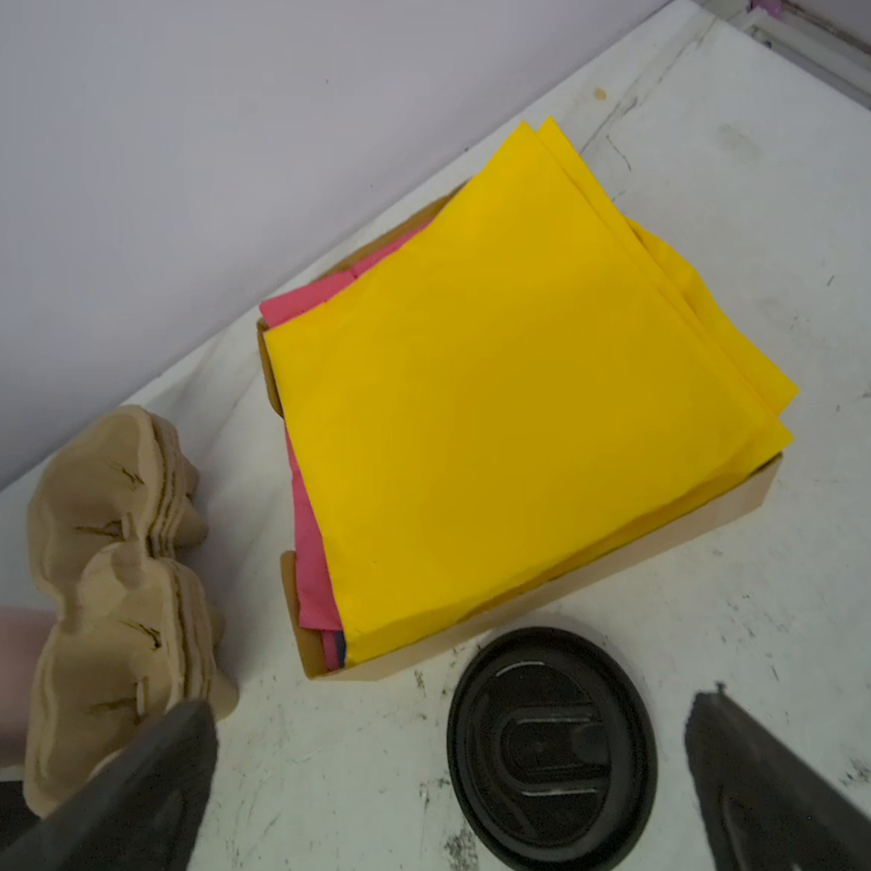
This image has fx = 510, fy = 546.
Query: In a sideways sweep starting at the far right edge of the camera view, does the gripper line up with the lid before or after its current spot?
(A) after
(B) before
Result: B
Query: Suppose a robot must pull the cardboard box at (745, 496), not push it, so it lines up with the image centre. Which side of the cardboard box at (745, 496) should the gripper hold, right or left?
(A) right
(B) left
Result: B
